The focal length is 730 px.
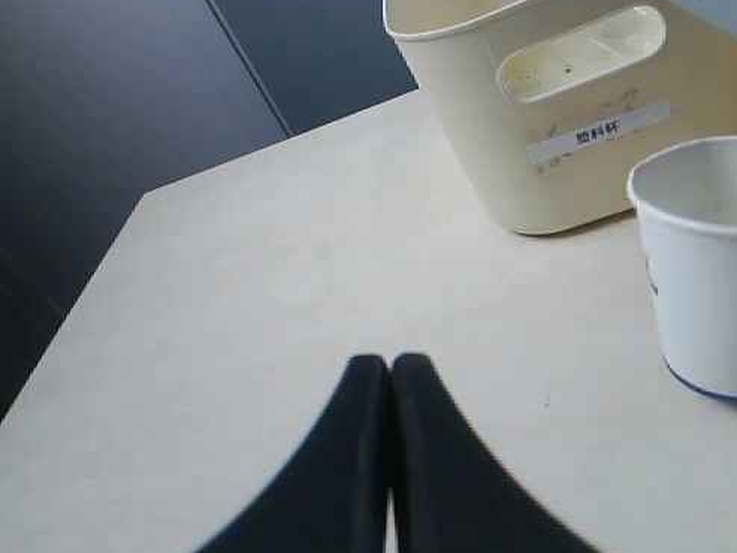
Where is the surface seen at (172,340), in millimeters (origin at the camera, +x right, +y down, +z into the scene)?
(-148, 47, 566)

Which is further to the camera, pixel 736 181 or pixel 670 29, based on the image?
pixel 670 29

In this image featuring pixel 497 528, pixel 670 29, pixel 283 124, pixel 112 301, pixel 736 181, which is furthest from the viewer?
pixel 283 124

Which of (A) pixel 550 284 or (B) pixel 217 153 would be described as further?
(B) pixel 217 153

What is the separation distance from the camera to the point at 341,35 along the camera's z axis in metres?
1.017

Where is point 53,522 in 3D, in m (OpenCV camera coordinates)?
(-0.191, 0.148, 0.468)

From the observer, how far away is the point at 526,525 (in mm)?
73

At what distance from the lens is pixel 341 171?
659 millimetres

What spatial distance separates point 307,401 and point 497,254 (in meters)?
0.151

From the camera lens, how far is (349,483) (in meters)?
0.081

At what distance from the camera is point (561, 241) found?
45.8cm

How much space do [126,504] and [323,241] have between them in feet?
0.761

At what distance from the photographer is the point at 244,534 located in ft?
0.234

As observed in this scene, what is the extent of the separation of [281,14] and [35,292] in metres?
0.771

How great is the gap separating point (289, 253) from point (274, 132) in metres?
0.620

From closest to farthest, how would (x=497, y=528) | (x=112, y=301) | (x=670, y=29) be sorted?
1. (x=497, y=528)
2. (x=670, y=29)
3. (x=112, y=301)

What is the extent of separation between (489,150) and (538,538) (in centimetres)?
37.2

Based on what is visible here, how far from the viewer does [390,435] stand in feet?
0.315

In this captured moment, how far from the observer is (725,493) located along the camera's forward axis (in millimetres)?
299

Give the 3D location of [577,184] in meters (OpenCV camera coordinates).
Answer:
(0.124, -0.054, 0.431)

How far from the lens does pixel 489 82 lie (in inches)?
15.31

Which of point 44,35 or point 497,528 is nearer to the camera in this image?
point 497,528

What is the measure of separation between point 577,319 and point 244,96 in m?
0.854
